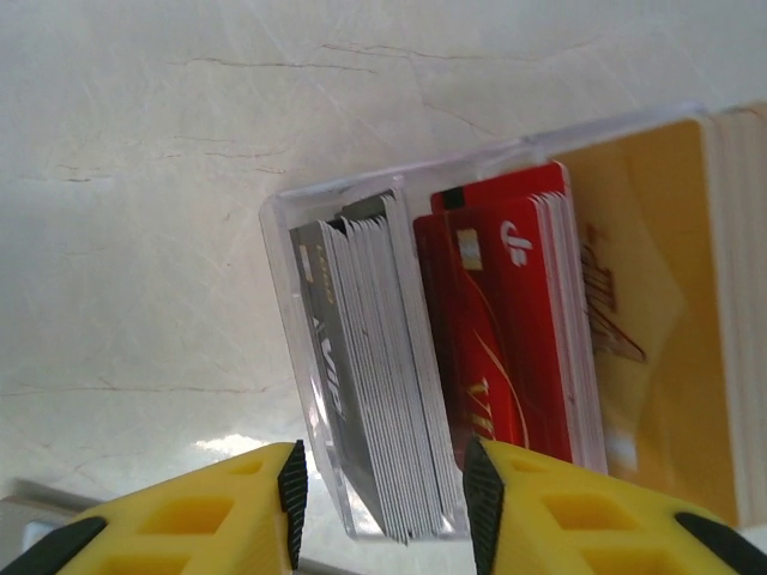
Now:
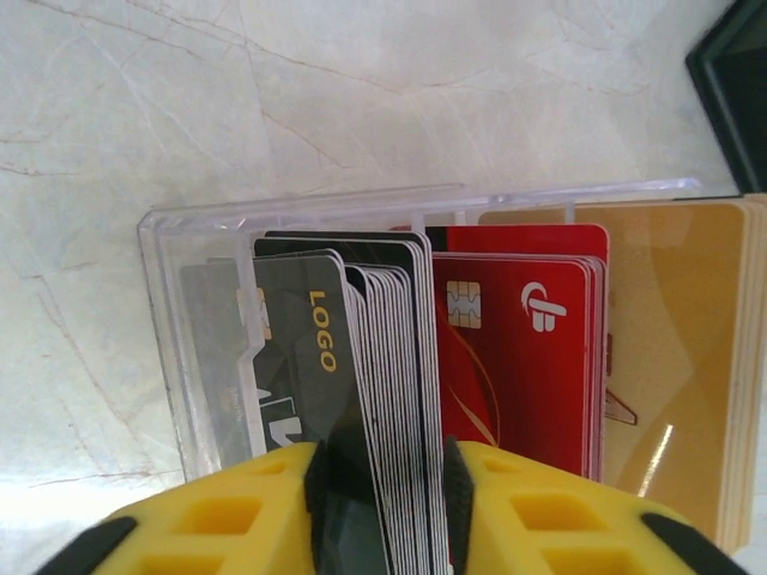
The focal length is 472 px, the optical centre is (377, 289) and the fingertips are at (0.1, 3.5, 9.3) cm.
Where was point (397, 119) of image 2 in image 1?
[540, 83]
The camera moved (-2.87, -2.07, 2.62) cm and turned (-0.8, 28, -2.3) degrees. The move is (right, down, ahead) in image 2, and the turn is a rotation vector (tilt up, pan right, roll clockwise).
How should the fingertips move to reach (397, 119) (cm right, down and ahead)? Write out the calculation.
Same point in image 1: (540, 83)
Lens distortion: small
With the camera's turn undone = (540, 83) rotated by (0.8, -28, 2.3) degrees = (311, 87)
Parallax in x = 311 − 397 = -86 px
Pixels from centre = 311 − 377 = -66 px
Depth = (focal length × move right − pixels from centre × move ahead) ÷ parallax = (472 × (-2.87) − (-66) × 2.62) ÷ (-86) = (-1354.64 − (-172.92)) ÷ (-86) = -1181.72 ÷ (-86) = 13.7 cm
Right of the camera = (x − centre x) × depth ÷ focal length = (397 − 377) × 13.7 ÷ 472 = 0.6 cm
Down from the camera = (y − centre y) × depth ÷ focal length = (119 − 289) × 13.7 ÷ 472 = -4.9 cm
From the fingertips = (right, down, depth) − fingertips = (0.6, -4.9, 13.7) − (0.1, 3.5, 9.3) = (0.5, -8.4, 4.4) cm
Is that point where the fingertips would close? no
